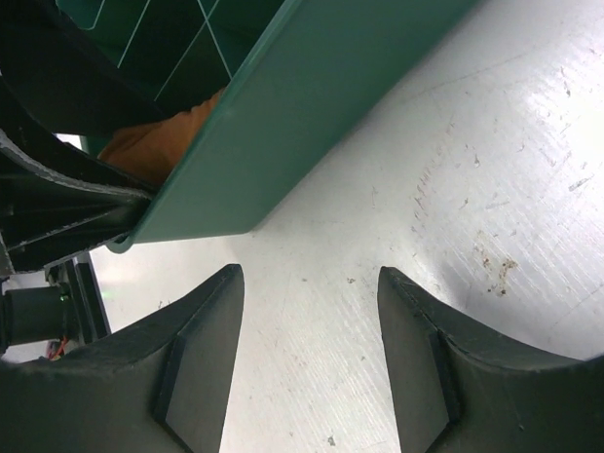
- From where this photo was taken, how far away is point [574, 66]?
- about 14.4 centimeters
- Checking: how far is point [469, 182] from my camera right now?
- about 17.1 centimeters
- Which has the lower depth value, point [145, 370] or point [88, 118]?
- point [145, 370]
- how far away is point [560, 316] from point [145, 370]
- about 14.1 centimeters
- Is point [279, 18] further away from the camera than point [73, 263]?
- no
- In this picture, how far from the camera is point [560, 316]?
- about 14.5 centimeters
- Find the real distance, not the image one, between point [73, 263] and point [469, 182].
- about 49.3 centimeters
